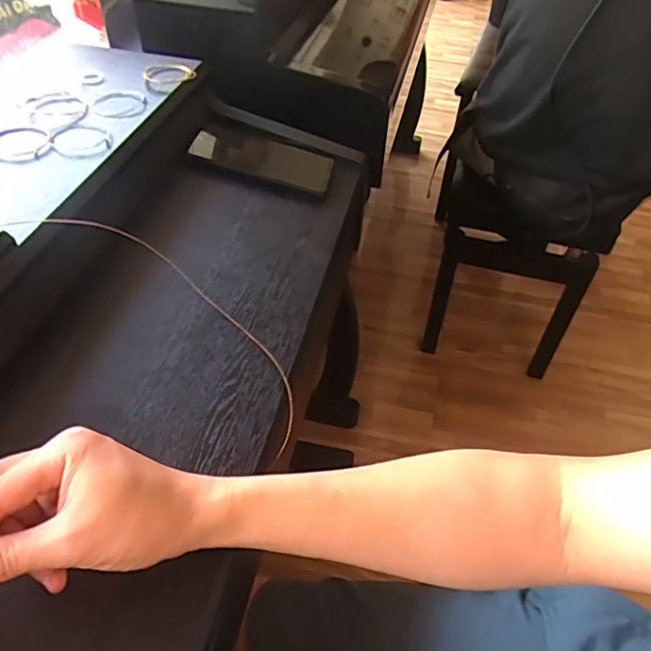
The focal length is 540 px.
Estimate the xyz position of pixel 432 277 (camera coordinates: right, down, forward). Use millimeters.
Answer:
(370, -164, 1862)

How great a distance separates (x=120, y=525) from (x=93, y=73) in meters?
0.544

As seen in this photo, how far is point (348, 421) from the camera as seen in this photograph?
1348 mm

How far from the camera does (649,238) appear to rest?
2.164 metres

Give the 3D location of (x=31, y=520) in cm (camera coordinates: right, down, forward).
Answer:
(-16.4, 10.9, 30.1)

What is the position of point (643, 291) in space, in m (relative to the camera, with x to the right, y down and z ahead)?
(1.130, -0.122, 1.916)

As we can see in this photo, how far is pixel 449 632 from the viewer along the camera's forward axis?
17.99 inches

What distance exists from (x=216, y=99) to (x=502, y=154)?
59.7cm

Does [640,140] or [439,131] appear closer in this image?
[640,140]

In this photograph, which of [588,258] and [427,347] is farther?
[427,347]

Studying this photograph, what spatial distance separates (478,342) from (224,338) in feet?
4.261

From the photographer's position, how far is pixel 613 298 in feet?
6.017

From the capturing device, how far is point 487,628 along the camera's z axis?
454 millimetres

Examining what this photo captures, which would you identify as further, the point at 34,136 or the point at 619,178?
the point at 619,178

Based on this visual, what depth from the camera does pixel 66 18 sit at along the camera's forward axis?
89.1cm

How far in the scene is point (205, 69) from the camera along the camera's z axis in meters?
0.664

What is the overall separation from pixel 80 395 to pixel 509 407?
1229mm

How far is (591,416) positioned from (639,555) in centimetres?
126.9

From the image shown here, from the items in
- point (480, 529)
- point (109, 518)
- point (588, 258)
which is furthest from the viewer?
point (588, 258)

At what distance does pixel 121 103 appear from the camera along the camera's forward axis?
565 millimetres

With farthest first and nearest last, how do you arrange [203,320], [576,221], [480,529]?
[576,221], [203,320], [480,529]

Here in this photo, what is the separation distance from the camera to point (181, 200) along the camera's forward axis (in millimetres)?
549

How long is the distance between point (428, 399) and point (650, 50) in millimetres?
877
